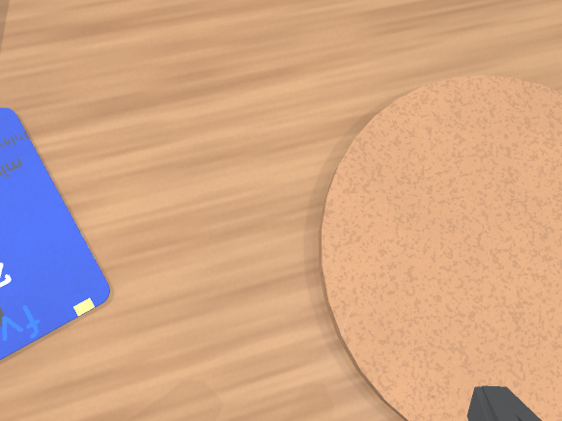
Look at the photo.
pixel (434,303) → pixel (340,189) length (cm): 4
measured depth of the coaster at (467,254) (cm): 13
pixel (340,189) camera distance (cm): 13
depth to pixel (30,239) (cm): 12
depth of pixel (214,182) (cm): 13
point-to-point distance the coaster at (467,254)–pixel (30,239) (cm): 10
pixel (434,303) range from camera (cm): 13
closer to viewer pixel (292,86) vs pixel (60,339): pixel (60,339)
